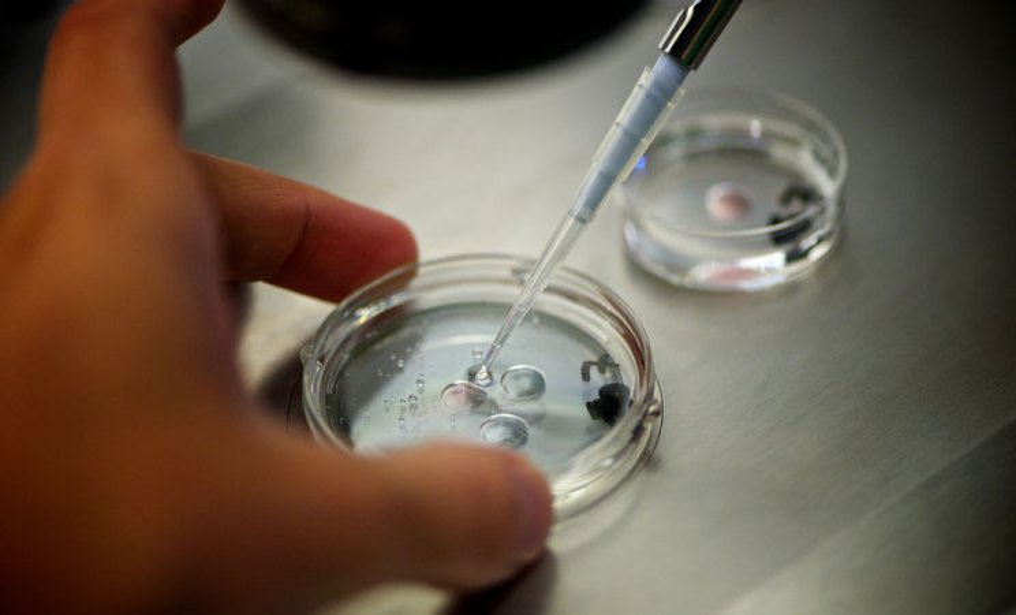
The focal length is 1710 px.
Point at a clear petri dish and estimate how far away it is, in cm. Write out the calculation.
Pixel: (531, 384)
Edges: (310, 343), (660, 403)
Apparent size = √((660 − 310)² + (403 − 343)²) = 355 px
Physical size ≈ 3.8 cm
Depth = focal length × physical size ÷ apparent size = 1710 × 3.8 ÷ 355 = 18.3 cm
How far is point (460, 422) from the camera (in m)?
0.177
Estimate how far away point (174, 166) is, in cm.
15.0
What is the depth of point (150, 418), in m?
0.141
